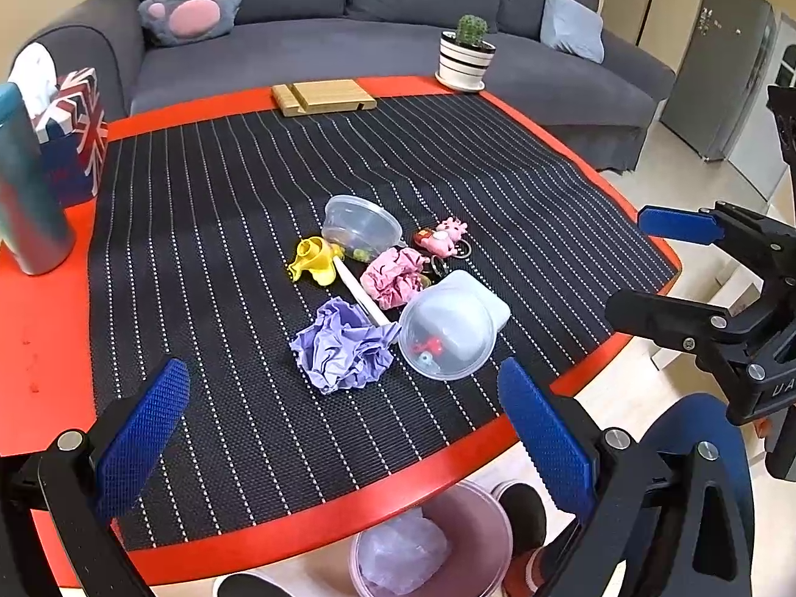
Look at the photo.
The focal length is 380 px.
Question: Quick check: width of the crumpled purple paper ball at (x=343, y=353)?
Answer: about 54 millimeters

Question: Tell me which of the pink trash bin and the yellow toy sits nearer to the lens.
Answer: the yellow toy

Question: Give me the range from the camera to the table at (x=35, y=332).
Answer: about 215 millimeters

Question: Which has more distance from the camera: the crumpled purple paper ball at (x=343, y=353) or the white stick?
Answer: the white stick

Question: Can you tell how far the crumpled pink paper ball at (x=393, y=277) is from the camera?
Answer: about 238 millimeters

